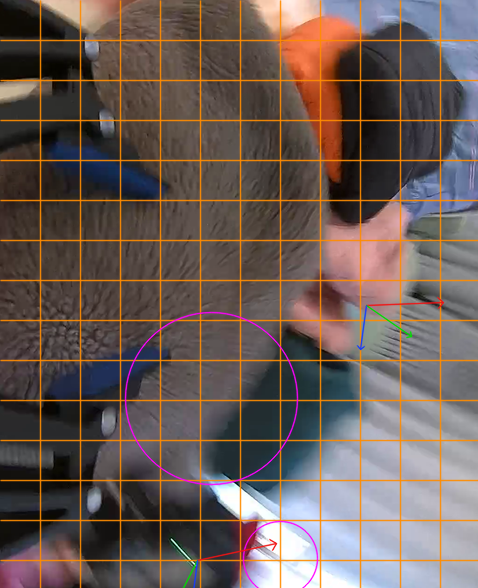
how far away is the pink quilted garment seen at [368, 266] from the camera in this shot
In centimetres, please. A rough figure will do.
36
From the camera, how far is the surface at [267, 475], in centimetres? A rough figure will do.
34
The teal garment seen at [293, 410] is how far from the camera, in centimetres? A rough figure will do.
38
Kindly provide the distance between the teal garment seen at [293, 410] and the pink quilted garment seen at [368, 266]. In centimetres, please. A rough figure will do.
22
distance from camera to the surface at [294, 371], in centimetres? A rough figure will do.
40
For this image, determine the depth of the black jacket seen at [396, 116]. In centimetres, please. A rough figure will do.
24
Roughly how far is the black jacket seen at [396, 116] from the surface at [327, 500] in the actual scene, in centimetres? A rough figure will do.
106
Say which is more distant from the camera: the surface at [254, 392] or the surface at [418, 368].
surface at [418, 368]
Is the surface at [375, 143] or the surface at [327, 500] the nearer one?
surface at [375, 143]
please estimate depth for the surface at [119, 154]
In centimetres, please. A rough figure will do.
8
